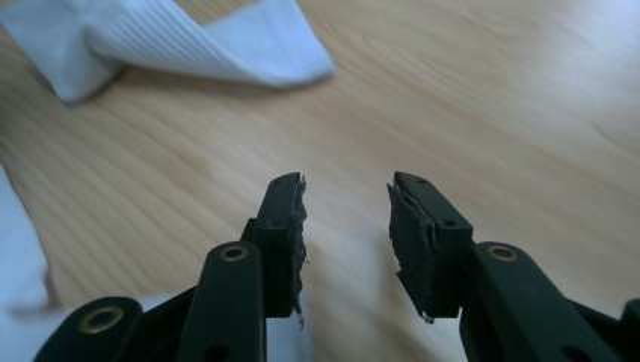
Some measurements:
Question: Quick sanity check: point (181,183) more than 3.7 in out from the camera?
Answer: Yes.

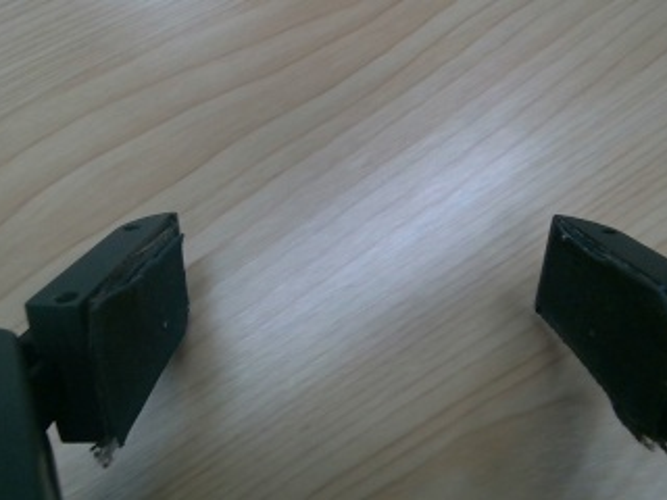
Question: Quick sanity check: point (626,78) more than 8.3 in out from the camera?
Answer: No.

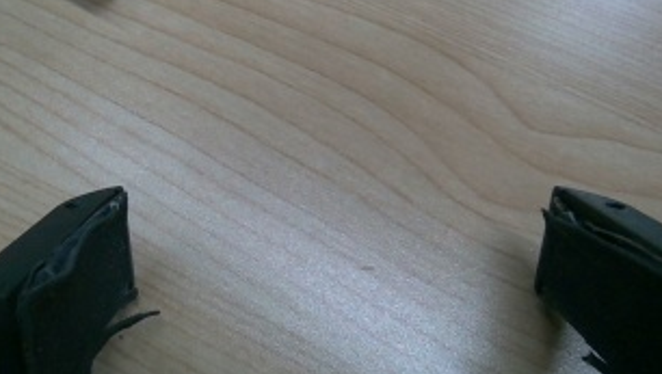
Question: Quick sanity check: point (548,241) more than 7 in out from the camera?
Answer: No.

